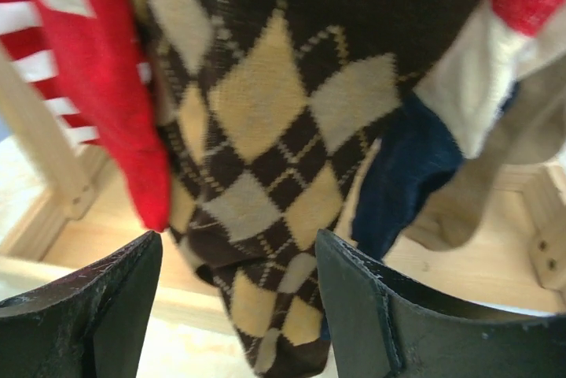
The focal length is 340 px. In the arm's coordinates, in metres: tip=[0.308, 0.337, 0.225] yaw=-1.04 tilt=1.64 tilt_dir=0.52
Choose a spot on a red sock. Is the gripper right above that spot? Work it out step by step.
Red sock: pixel (98, 54)
Spot straight below the gripper: (238, 238)
Error right in the image ≈ -0.050 m
Error up in the image ≈ 0.040 m
Image right, in the arm's axes = (cos(yaw), sin(yaw)) = (cos(-1.04), sin(-1.04)) = (0.506, -0.862)
Image up, in the arm's axes = (-sin(yaw), cos(yaw)) = (0.862, 0.506)
Move = error right · image right + error up · image up = -0.050 · (0.506, -0.862) + 0.040 · (0.862, 0.506) = (0.009, 0.063) m
Goal = tip + move = (0.308, 0.337) + (0.009, 0.063) = (0.317, 0.400) m
Distance to move = √(0.009² + 0.063²) = 0.064 m
Lined up (within 0.02 m)? 0.064 ≥ 0.02, so no
